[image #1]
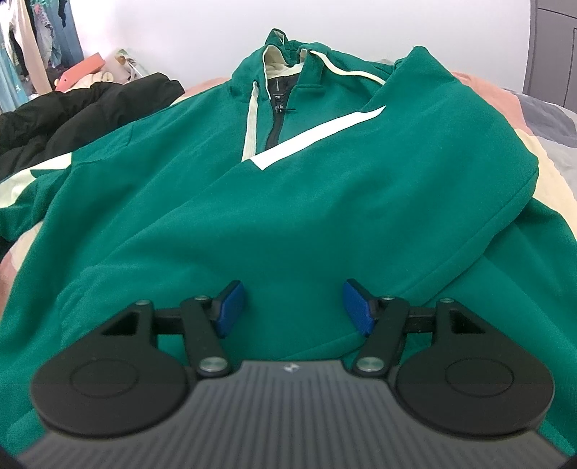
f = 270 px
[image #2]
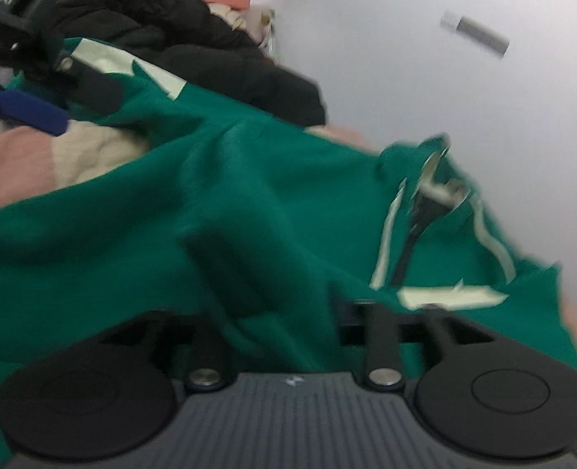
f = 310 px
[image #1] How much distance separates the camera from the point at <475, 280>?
About 12.7 centimeters.
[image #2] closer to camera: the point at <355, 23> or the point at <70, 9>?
The point at <70, 9>.
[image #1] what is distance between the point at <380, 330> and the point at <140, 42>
About 200.7 centimeters.
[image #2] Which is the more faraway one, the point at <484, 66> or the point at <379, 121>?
The point at <379, 121>.
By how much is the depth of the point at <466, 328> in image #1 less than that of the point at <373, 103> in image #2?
136.2 centimeters.
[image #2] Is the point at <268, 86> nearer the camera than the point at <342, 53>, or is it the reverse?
The point at <268, 86>.
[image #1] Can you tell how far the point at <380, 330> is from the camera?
About 7.4 centimeters.
